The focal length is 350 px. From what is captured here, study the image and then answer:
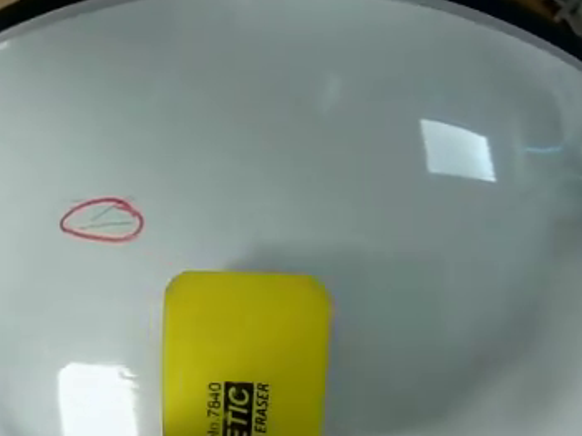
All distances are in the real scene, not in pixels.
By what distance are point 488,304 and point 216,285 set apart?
0.12 m

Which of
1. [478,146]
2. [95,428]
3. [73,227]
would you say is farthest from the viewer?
[478,146]

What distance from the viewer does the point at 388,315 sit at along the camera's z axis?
0.433 feet

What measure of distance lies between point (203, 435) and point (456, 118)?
17.5 centimetres

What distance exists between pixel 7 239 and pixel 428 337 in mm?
200

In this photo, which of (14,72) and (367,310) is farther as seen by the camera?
(14,72)

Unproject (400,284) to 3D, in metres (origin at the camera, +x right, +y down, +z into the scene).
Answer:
(0.045, 0.025, 0.136)

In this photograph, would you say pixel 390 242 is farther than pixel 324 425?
Yes

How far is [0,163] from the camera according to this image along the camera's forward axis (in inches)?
5.56

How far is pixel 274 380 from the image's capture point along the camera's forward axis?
3.28 inches

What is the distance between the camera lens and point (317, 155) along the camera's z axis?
14.8 cm

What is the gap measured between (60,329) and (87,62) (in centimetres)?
14.4

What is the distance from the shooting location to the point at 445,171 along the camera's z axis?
5.95 inches

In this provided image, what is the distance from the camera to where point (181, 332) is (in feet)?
0.28

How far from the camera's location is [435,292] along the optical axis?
5.35 inches

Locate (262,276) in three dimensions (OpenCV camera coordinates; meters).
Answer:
(-0.007, 0.015, 0.091)

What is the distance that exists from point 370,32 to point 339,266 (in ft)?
0.43

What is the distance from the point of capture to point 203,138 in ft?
0.48

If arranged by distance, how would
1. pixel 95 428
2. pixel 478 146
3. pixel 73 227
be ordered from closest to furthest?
pixel 95 428, pixel 73 227, pixel 478 146

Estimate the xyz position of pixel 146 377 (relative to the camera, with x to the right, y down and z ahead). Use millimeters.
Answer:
(-57, 62, 119)

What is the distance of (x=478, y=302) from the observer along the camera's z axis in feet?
0.45

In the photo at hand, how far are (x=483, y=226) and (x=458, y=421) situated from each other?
0.288 feet

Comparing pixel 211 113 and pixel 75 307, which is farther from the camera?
pixel 211 113
